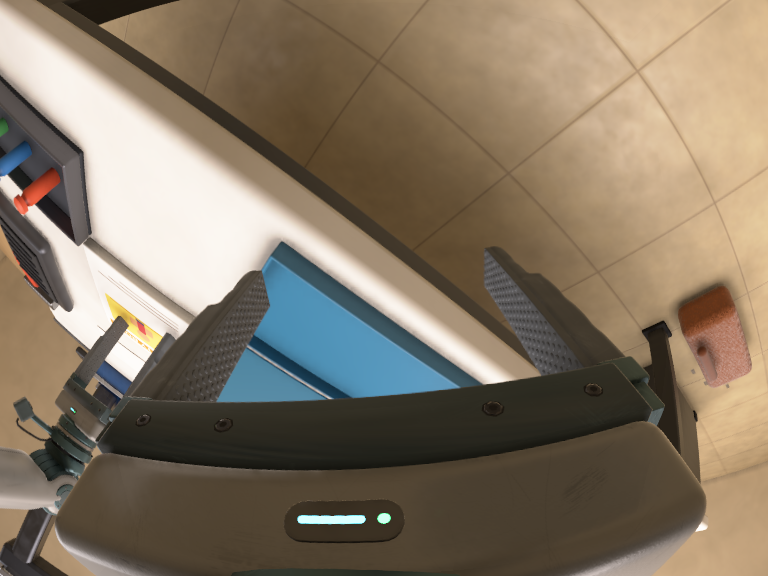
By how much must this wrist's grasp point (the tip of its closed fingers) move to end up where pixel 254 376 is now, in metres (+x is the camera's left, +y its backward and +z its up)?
(0.133, -0.157, -0.101)

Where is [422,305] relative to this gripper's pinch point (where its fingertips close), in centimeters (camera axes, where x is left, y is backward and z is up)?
(-3.6, -6.9, -2.0)

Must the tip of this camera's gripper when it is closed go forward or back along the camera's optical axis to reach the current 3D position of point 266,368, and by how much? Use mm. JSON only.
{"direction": "forward", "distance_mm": 162}

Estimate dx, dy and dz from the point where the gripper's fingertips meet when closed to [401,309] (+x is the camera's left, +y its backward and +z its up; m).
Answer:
(-0.019, -0.064, -0.022)

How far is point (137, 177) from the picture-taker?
25.4 cm

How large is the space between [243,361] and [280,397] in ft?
0.185

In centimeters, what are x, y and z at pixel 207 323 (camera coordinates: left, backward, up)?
(7.6, -14.3, -1.5)

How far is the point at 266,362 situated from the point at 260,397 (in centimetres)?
4.0

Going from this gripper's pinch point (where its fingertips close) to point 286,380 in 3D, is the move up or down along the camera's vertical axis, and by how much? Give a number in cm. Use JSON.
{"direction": "down", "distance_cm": 10.6}

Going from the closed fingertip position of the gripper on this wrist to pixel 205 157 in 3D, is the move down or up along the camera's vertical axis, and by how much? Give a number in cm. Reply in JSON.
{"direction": "up", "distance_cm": 8.6}

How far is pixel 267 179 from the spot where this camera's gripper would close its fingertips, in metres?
0.112

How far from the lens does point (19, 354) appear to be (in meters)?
2.313

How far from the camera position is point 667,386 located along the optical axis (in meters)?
0.909

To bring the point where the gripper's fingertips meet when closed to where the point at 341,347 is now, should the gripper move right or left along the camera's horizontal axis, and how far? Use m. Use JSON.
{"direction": "left", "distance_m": 0.033}

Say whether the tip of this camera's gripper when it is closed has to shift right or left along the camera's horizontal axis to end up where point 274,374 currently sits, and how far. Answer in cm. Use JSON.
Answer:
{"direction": "left", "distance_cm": 11.2}

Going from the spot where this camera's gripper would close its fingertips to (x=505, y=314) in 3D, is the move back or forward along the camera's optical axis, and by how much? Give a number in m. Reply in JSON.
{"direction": "back", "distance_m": 0.037}

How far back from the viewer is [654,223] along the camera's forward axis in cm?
83.6

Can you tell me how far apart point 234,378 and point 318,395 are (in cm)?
9.5

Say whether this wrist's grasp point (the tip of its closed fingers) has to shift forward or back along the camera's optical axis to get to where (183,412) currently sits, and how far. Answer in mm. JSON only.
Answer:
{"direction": "back", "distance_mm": 132}

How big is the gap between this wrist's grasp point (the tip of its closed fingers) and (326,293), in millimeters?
61
